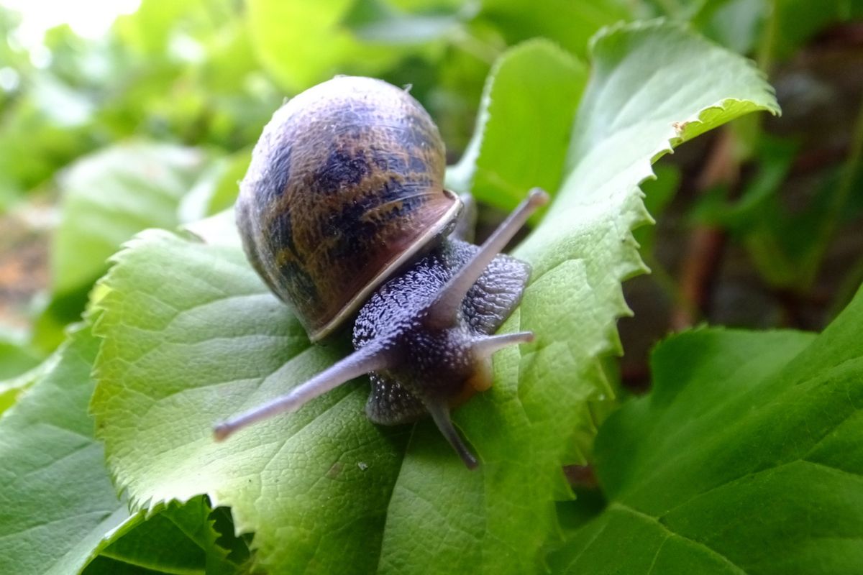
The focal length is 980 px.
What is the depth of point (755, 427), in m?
0.10
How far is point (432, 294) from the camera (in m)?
0.11
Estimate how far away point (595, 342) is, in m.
0.09
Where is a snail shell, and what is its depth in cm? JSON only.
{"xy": [341, 195], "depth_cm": 11.3}
